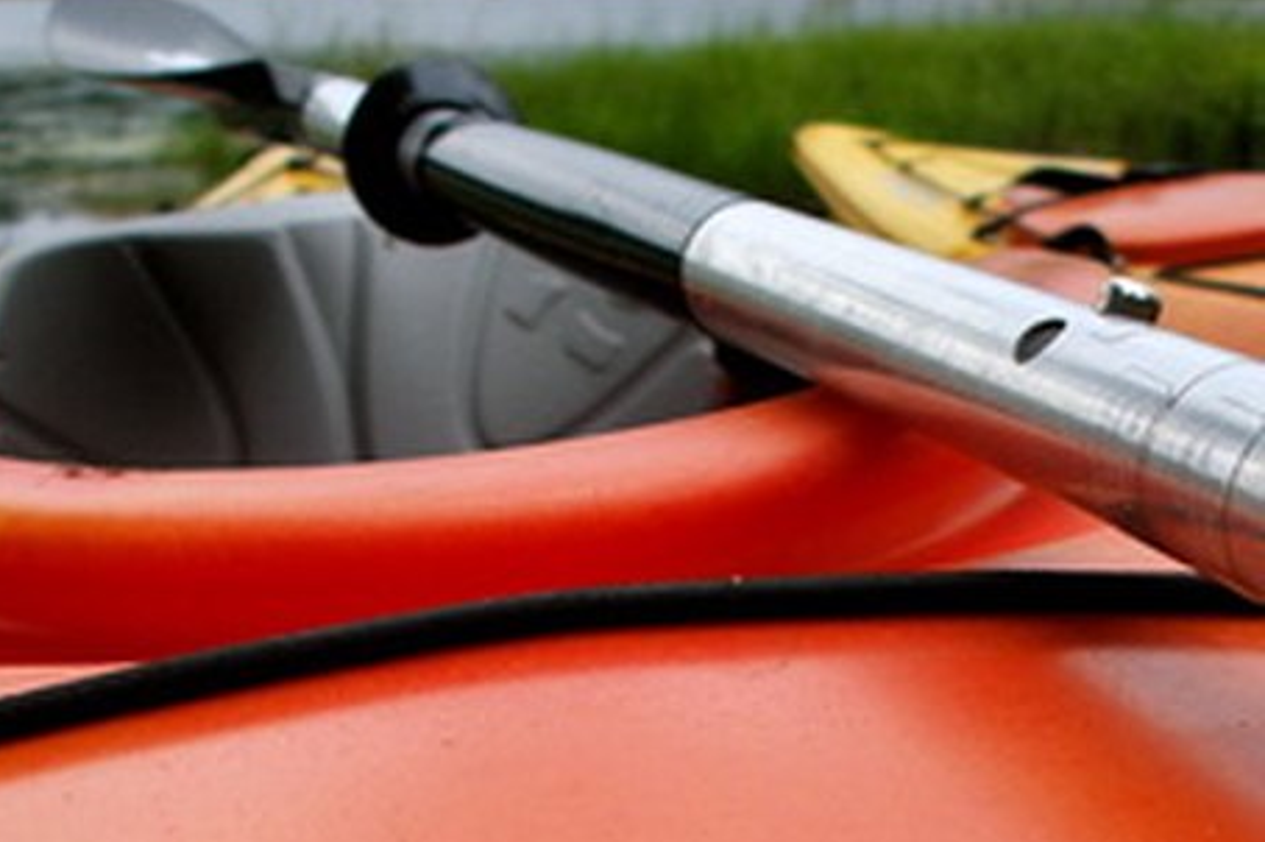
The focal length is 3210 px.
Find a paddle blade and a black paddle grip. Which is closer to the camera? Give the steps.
Paddle blade: at (174, 54), depth ≈ 186.2 cm
Black paddle grip: at (519, 182), depth ≈ 138.0 cm
Compare the depths: 138.0 < 186.2
Closer: black paddle grip
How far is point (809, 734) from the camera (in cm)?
107.3
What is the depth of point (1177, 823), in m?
1.036
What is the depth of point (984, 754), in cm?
106.4
